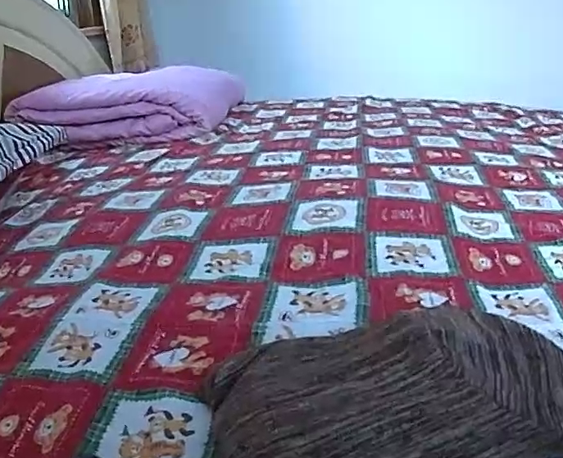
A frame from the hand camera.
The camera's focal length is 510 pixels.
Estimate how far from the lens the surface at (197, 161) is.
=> roughly 36.3 inches
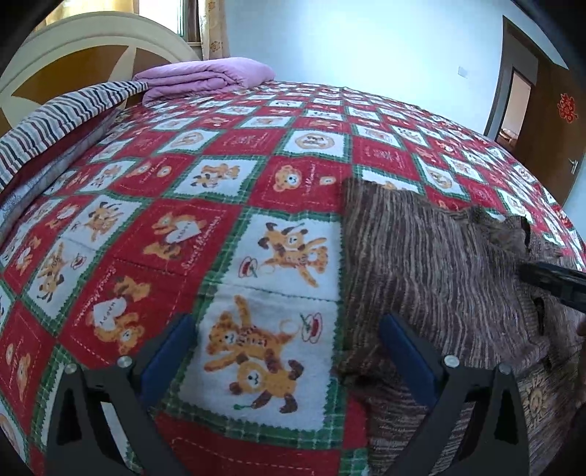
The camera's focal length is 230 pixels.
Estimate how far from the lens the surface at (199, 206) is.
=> roughly 7.5 inches
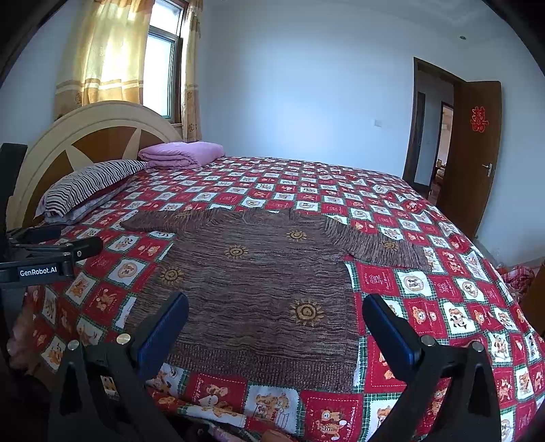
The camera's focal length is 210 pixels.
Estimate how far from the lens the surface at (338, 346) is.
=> roughly 10.8 inches
